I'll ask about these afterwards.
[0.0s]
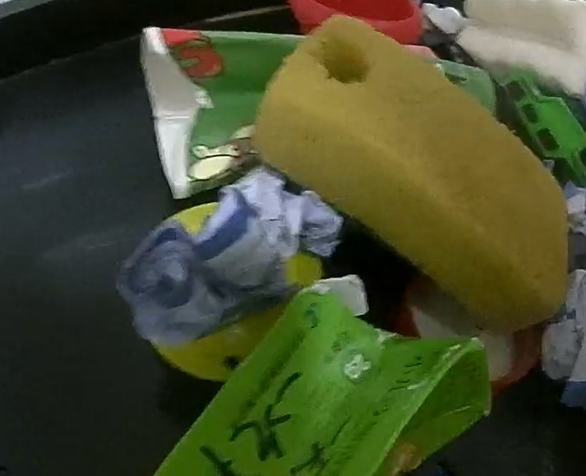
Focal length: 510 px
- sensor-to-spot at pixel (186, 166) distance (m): 0.187
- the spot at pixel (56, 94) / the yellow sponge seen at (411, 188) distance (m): 0.199
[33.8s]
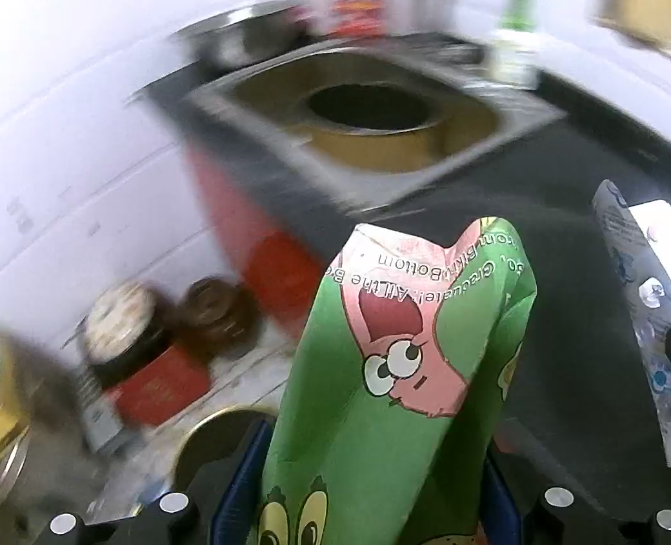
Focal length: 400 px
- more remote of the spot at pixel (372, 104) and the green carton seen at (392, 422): spot at pixel (372, 104)
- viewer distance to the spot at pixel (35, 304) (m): 0.830
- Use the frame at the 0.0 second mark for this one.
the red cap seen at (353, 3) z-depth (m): 0.259
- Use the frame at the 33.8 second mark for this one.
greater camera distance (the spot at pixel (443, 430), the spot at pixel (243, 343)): spot at pixel (243, 343)
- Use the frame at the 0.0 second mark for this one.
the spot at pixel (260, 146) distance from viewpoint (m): 0.141
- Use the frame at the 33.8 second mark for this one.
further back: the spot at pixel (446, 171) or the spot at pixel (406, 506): spot at pixel (446, 171)
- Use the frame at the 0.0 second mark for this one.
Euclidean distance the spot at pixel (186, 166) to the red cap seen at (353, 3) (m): 0.147
